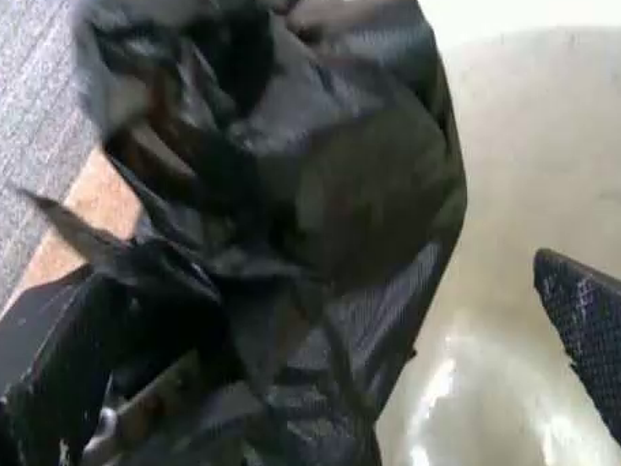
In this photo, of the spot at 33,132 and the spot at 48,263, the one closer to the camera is the spot at 48,263.
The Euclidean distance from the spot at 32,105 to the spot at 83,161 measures 14.0 centimetres.
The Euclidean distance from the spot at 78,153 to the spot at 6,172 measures 10.8 centimetres.
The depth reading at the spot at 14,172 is 60.1 centimetres.
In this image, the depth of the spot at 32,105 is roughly 65.1 centimetres.
